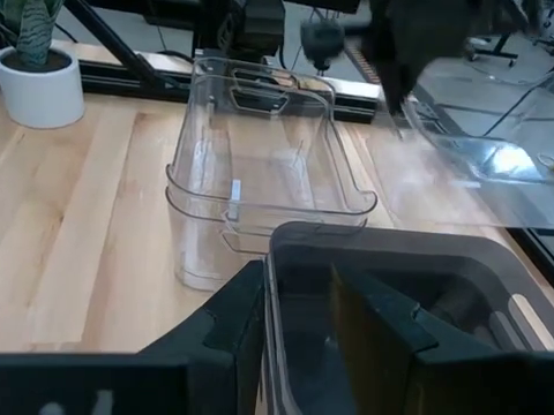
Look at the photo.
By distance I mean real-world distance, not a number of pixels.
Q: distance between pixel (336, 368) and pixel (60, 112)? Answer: Approximately 460 millimetres.
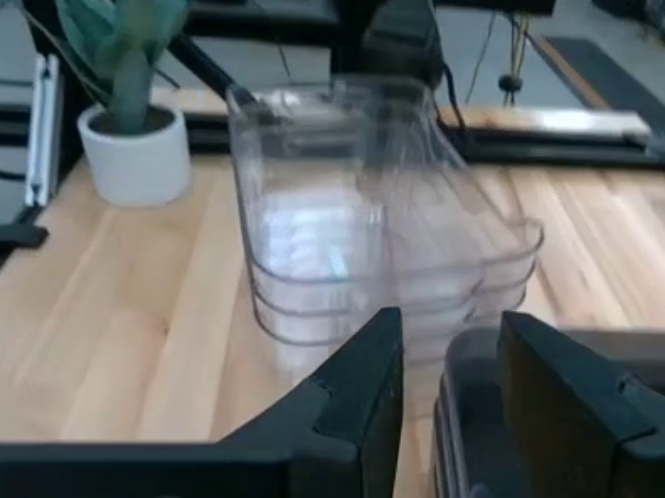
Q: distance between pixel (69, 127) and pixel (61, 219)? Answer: Approximately 123 millimetres.
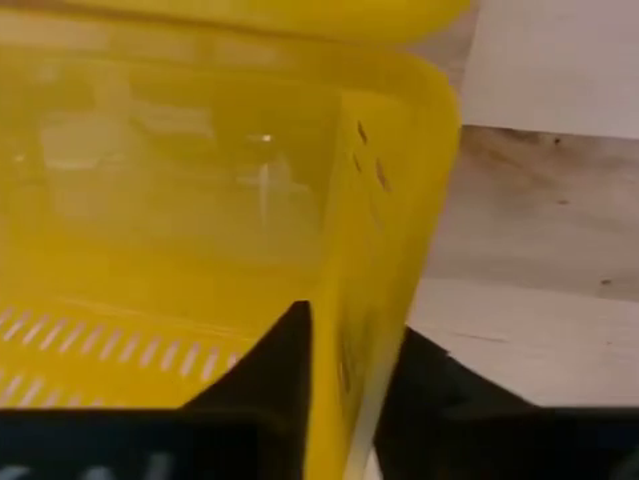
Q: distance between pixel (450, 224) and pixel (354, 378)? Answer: Approximately 55 millimetres.
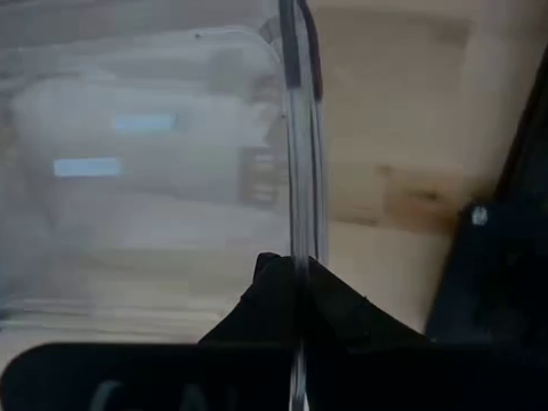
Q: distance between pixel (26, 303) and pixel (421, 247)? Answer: Approximately 368 millimetres.
